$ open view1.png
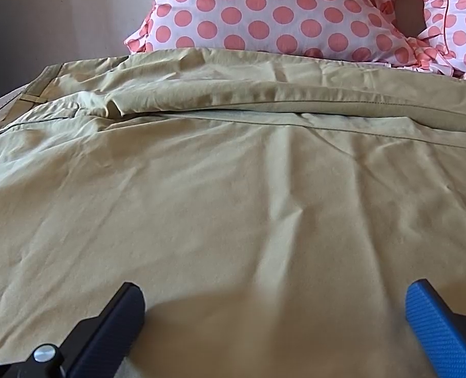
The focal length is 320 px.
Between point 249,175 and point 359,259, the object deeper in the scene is point 249,175.
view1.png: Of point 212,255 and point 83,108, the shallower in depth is point 212,255.
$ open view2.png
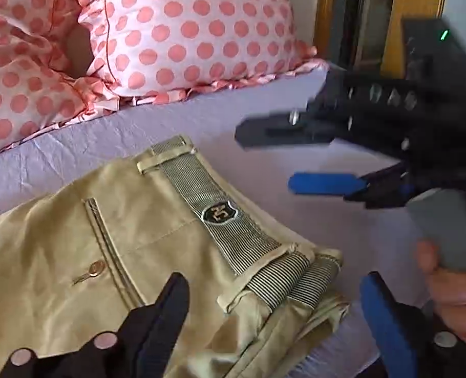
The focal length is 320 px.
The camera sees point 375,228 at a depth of 23 cm.
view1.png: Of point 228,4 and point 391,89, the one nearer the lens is point 391,89.
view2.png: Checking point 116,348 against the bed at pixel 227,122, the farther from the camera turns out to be the bed at pixel 227,122.
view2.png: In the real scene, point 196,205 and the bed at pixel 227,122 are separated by 20 cm, point to point.
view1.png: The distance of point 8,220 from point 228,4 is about 39 cm.
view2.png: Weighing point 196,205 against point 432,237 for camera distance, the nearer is point 432,237.
